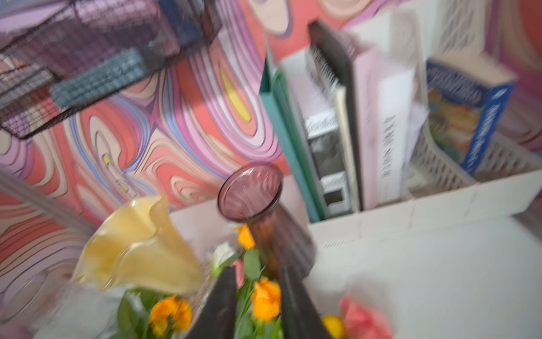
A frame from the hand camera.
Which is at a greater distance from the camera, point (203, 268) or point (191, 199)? point (191, 199)
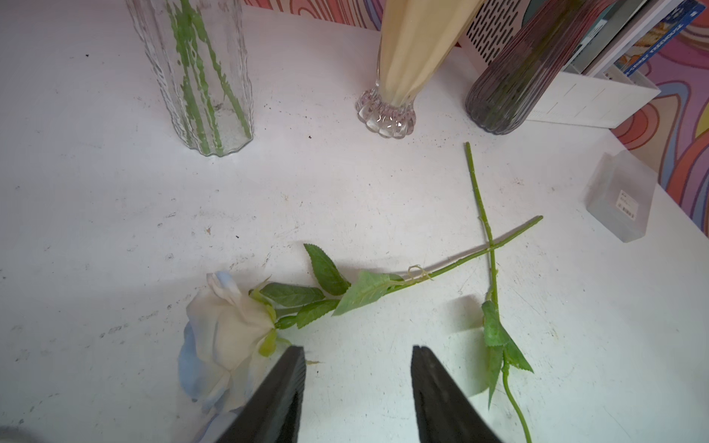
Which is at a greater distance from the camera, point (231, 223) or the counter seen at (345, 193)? the counter seen at (345, 193)
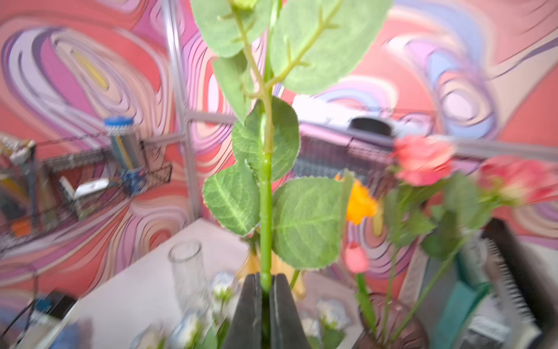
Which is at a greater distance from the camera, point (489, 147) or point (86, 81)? point (86, 81)
